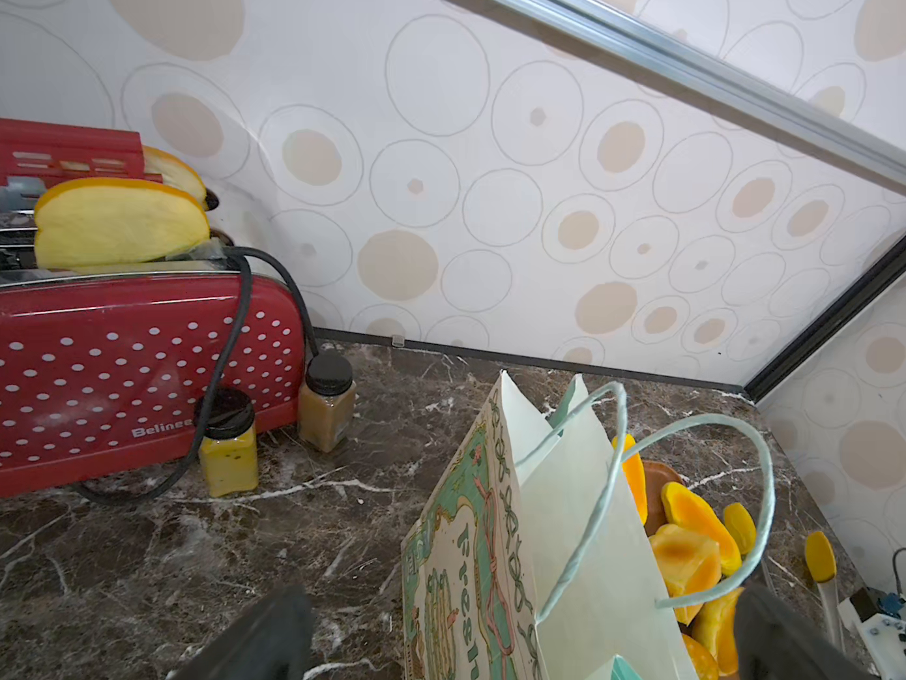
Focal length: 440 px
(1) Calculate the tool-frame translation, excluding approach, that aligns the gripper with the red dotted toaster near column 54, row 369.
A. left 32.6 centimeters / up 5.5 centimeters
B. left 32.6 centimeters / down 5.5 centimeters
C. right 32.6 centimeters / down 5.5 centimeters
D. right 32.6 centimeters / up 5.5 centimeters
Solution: B
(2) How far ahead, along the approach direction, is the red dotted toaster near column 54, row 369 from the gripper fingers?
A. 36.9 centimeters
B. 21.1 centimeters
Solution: B
